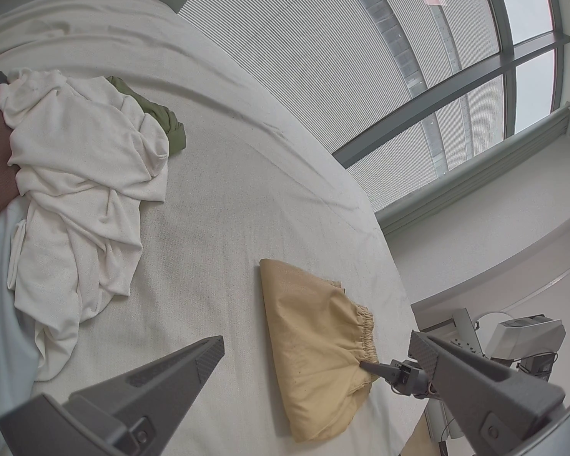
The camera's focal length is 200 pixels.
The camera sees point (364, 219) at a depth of 0.988 m.
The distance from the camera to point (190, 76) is 0.399 m.
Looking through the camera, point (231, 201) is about 0.328 m away.
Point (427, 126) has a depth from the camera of 1.097 m.
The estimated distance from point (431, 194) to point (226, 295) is 1.917 m.
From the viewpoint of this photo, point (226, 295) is 0.239 m away.
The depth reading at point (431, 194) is 1.497 m.
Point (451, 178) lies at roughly 1.351 m from the camera.
